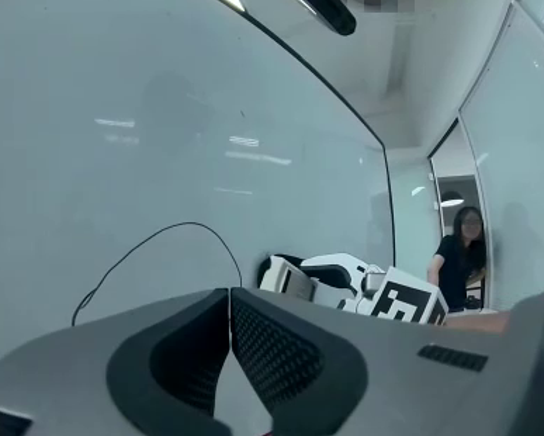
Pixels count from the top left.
distance pixel column 138, row 255 to pixel column 234, row 38 (centimetres): 37.3
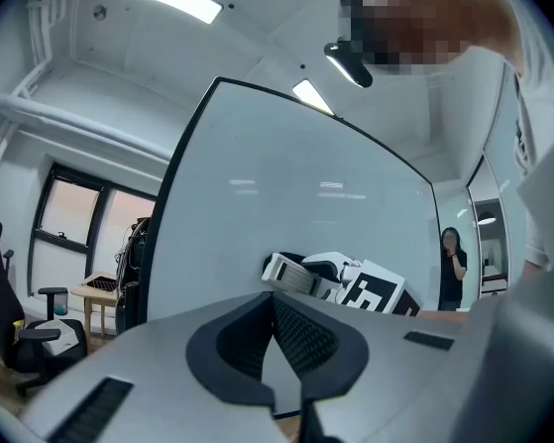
distance pixel column 194, row 294 to pixel column 319, row 220 (centimetres): 28.9
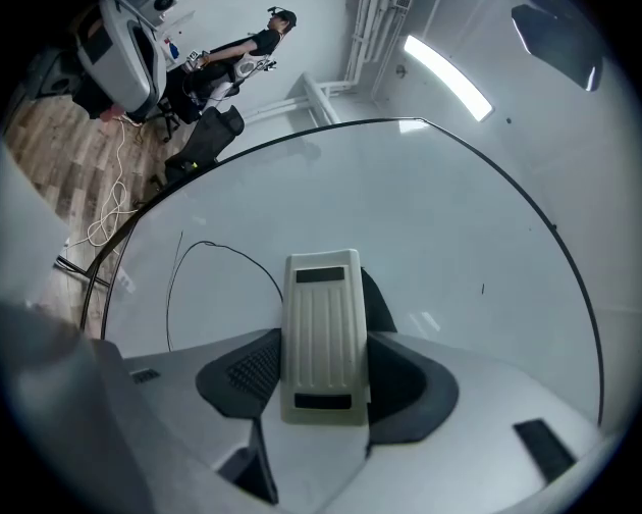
distance pixel column 389, row 198 to pixel column 366, row 245 (centimetres): 7.0
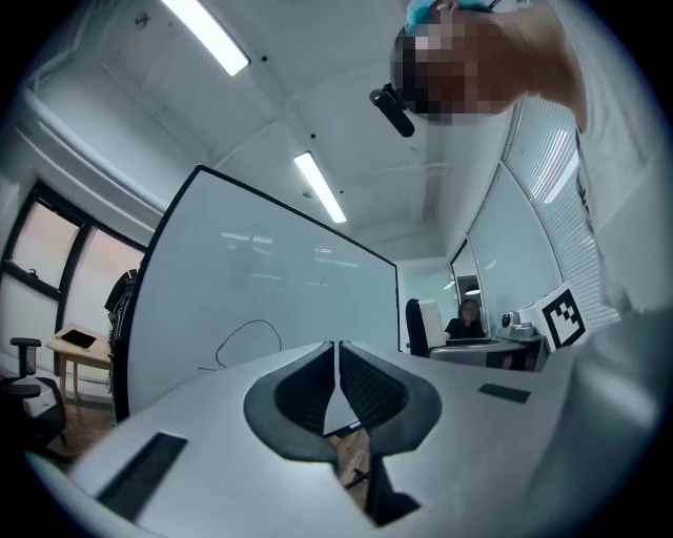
distance pixel column 427, row 311 to pixel column 227, row 213 (centimetres): 56.2
